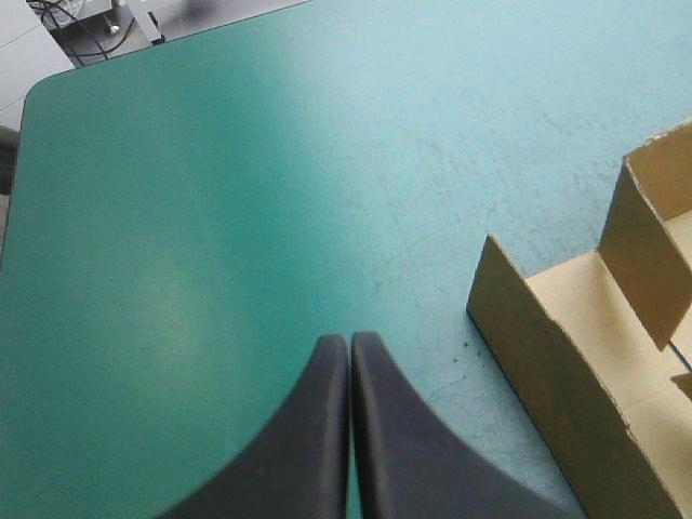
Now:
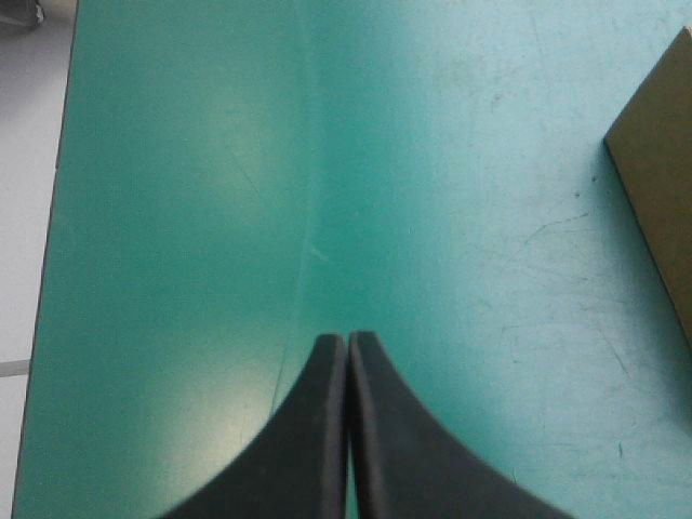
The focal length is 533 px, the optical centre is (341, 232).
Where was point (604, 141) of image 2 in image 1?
[467, 311]
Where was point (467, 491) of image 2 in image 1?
on the gripper
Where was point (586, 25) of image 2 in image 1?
[436, 219]
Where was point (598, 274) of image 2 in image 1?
[484, 430]
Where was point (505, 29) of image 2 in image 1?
[375, 229]
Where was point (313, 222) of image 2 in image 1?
[231, 420]
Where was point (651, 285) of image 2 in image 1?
[529, 434]
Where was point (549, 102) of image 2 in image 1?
[419, 283]
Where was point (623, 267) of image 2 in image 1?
[503, 421]
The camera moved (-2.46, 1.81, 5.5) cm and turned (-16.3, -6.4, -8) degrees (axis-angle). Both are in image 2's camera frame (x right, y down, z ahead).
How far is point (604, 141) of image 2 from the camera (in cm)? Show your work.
In image 1: (467, 311)
Lens distortion: small
Corrected for the turn = (467, 311) rotated by (16.3, 6.4, 8) degrees = (529, 180)
Parallax in x = 529 - 604 = -75 px
Pixels from centre = 529 - 341 = 188 px
Depth = (focal length * move right - pixels from centre * move ahead) / parallax = (533 * (-2.46) - 188 * 5.5) / (-75) = (-1311.18 - 1034) / (-75) = -2345.18 / (-75) = 31.3 cm
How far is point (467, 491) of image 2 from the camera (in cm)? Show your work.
In image 1: it moves with the camera, so can't triangulate
Depth ~ 6.2 cm
